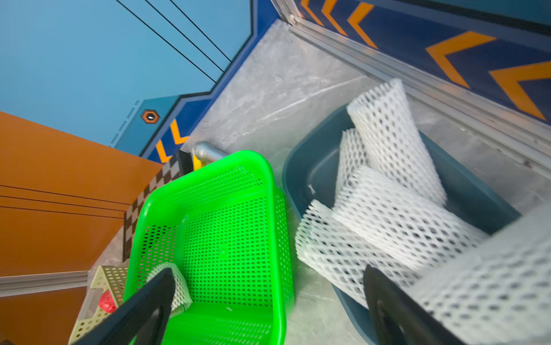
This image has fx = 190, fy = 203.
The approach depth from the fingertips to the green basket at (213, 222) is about 0.28 m.
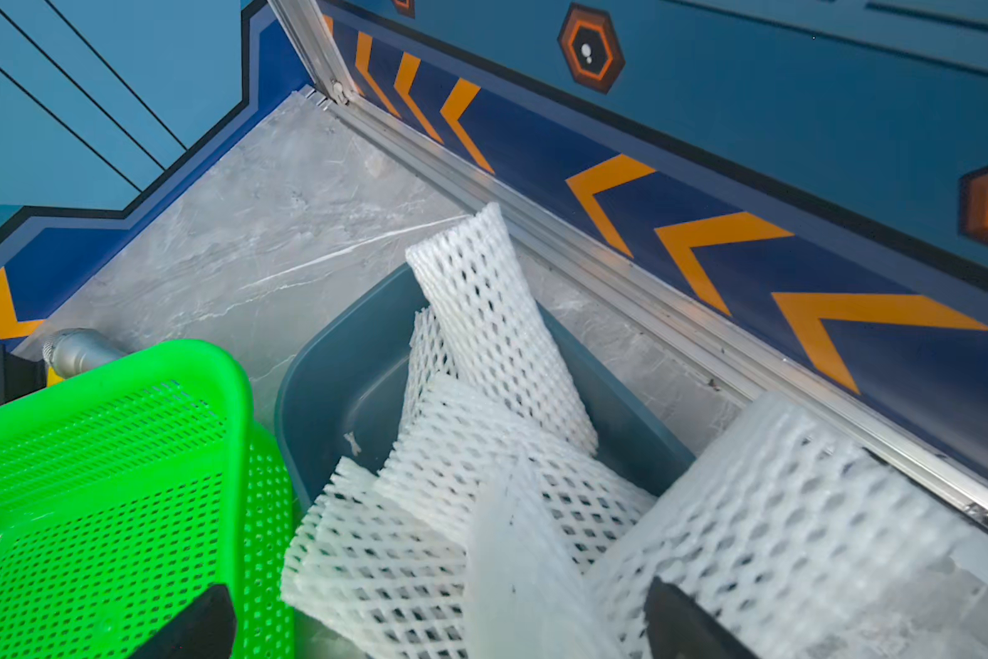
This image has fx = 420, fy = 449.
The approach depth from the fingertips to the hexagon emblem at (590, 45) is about 0.22 m.
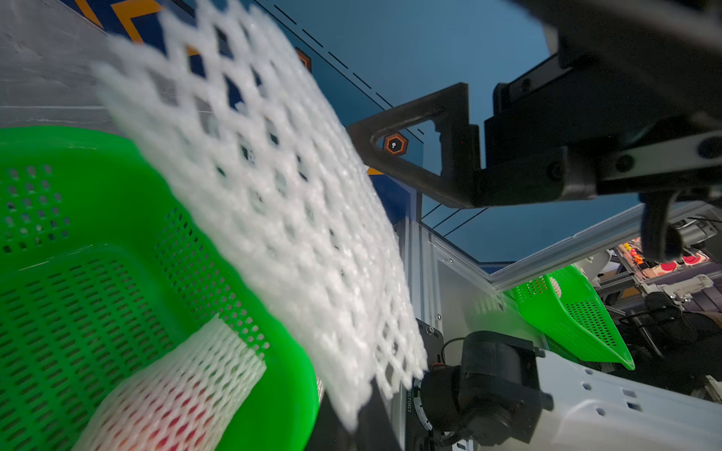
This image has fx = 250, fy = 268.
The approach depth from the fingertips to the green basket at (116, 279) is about 0.11 m.
